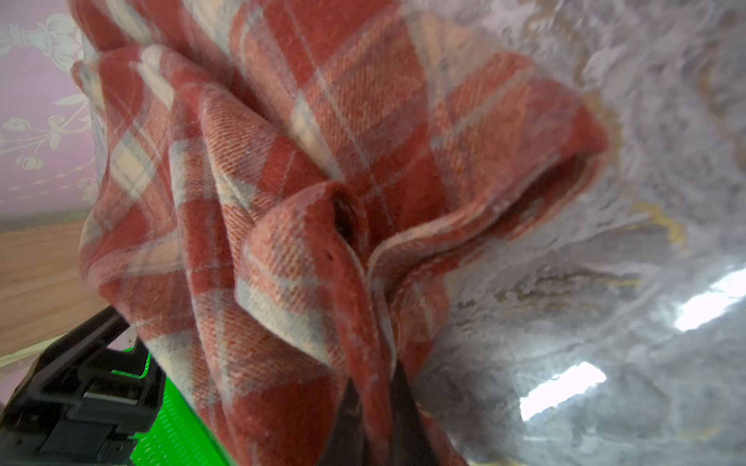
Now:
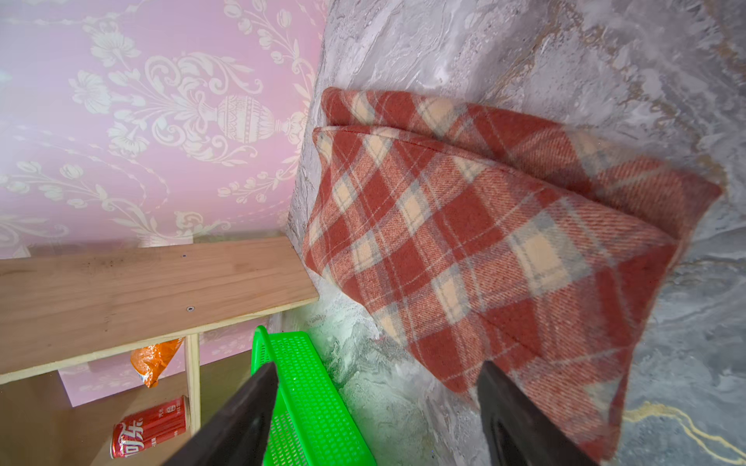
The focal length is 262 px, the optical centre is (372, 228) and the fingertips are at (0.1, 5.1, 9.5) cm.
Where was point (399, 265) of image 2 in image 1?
[203, 272]
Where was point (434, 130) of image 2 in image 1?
[215, 41]
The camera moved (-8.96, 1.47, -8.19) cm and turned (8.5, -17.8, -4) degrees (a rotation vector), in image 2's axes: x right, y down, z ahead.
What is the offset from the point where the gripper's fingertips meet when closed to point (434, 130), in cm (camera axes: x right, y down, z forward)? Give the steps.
Match in image 1: (215, 41)
Lens distortion: small
Without the rotation = (215, 41) rotated by (-8.5, 17.8, 4) degrees = (328, 105)
Parallax in x = 328 − 434 = -106 px
Pixels from centre = 328 − 372 = -44 px
Depth = (focal length × move right − pixels from centre × move ahead) ÷ parallax = (262 × (-8.96) − (-44) × (-8.19)) ÷ (-106) = (-2347.52 − 360.36) ÷ (-106) = -2707.88 ÷ (-106) = 25.5 cm
Right of the camera ≈ 6.0 cm
Down from the camera ≈ -9.0 cm
Offset = (right, down, depth) − fingertips = (6.0, -9.0, 25.5) − (0.1, 5.1, 9.5) = (5.9, -14.1, 16.0) cm
Between the fingers? no
